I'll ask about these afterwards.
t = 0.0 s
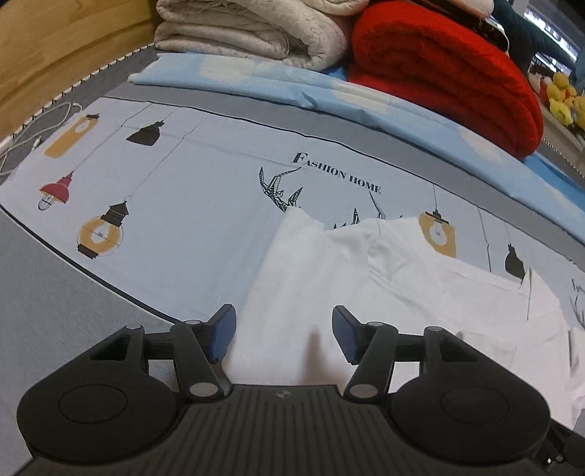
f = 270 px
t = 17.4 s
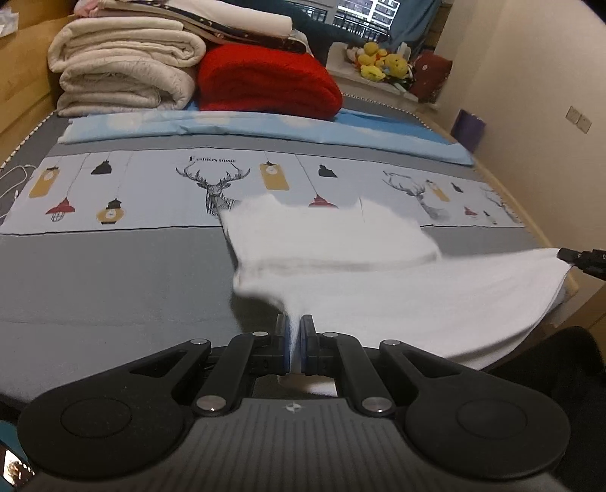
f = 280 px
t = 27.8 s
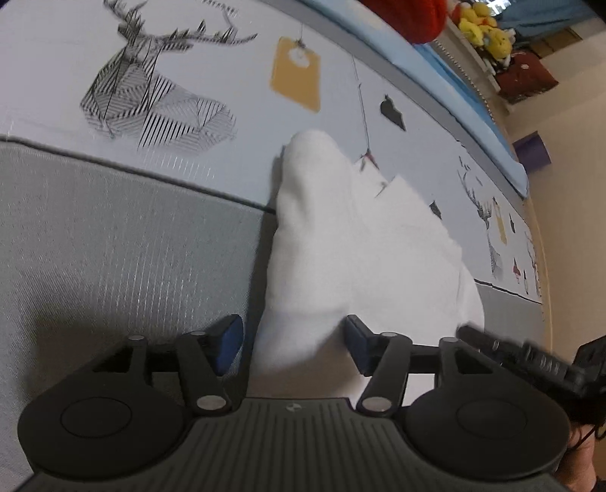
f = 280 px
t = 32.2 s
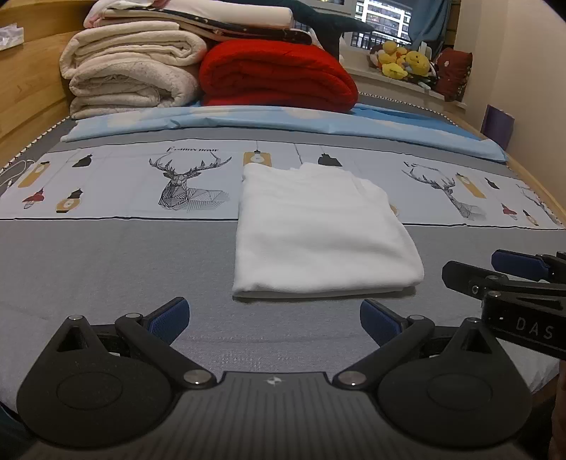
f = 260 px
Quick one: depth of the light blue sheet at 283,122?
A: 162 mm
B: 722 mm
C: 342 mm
B
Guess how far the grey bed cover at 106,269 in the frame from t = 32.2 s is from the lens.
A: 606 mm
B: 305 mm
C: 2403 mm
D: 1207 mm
B
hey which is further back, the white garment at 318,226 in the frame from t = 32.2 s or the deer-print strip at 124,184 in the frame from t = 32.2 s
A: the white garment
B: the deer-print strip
B
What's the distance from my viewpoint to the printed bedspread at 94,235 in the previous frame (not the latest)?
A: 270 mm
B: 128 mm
B
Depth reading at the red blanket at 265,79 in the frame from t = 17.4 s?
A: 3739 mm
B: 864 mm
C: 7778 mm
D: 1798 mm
B
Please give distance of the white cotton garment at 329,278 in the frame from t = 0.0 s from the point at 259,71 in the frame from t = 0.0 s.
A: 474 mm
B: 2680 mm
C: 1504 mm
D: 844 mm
A
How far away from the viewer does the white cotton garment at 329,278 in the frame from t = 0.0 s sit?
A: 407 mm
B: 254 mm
B
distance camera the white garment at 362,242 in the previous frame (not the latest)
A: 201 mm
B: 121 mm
A
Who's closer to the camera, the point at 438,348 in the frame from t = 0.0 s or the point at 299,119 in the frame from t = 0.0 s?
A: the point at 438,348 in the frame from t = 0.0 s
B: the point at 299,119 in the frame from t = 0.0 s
A
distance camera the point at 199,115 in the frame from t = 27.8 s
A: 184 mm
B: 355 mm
A
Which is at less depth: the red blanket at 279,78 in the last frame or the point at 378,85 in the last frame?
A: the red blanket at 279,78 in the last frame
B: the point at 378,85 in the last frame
A
